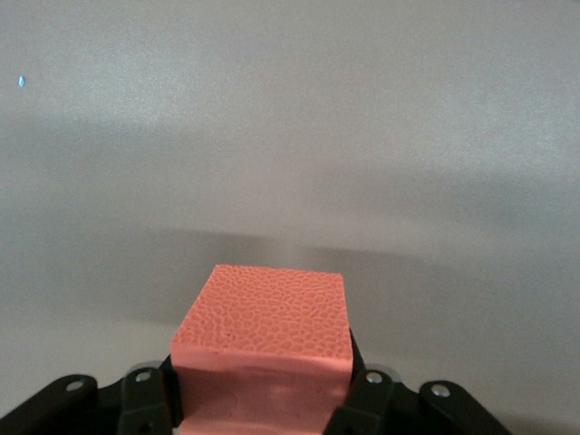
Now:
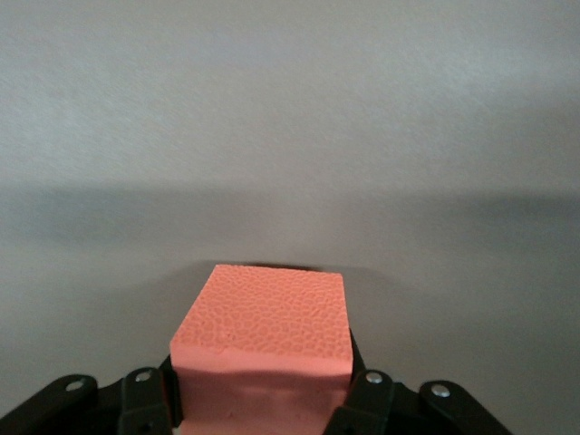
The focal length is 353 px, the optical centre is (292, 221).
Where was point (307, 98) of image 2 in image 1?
out of view
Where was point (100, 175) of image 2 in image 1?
[515, 303]
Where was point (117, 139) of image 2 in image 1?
[536, 280]
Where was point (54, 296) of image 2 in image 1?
[451, 377]
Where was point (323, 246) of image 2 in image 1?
out of view
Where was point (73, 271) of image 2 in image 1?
[472, 363]
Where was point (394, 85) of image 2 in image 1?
out of view
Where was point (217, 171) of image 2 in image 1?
out of view
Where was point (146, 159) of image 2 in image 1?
[553, 296]
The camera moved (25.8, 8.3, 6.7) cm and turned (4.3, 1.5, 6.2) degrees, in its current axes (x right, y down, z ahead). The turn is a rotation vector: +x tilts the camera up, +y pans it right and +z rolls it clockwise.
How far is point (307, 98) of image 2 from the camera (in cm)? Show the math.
Match in image 1: out of view, so can't triangulate
Depth by eye: about 17.3 cm
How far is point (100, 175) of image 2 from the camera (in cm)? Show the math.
Match in image 1: (515, 303)
Lens distortion: small
Corrected for the turn = (515, 303) rotated by (-4.3, -1.5, -6.2) degrees = (515, 305)
Disparity in x = 515 - 100 = 415 px
Pixels from centre = 515 - 292 = 223 px
Depth = (focal length * move right - pixels from centre * move ahead) / disparity = (353 * 25.8 - 223 * 6.7) / 415 = (9107.4 - 1494.1) / 415 = 7613.3 / 415 = 18.3 cm
